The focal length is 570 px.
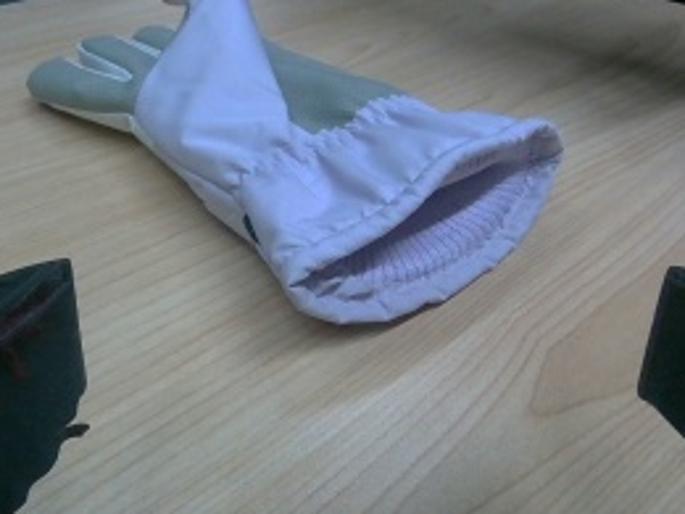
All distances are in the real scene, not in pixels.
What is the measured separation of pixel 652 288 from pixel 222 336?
139 millimetres

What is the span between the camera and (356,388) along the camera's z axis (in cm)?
15.6

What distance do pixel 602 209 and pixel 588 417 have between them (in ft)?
0.333

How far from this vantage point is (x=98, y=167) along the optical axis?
24.2cm

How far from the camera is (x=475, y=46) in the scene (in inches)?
14.10

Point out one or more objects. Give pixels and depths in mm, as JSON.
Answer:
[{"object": "grey-palmed glove", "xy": [304, 156], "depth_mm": 190}]

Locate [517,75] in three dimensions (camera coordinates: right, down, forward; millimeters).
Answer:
(96, -101, 324)

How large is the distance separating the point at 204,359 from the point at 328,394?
37 millimetres

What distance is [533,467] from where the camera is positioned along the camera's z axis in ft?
0.459

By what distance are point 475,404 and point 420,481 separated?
28mm

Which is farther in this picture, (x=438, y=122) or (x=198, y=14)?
(x=198, y=14)

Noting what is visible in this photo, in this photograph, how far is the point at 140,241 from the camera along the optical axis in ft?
0.667

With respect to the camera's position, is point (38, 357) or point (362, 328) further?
point (362, 328)

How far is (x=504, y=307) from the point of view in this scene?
183mm

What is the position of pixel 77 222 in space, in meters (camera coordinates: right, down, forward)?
(-0.100, -0.013, 0.211)

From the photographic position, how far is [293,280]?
0.155m

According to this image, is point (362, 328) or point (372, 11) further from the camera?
point (372, 11)

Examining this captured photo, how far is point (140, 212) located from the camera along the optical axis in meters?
0.217
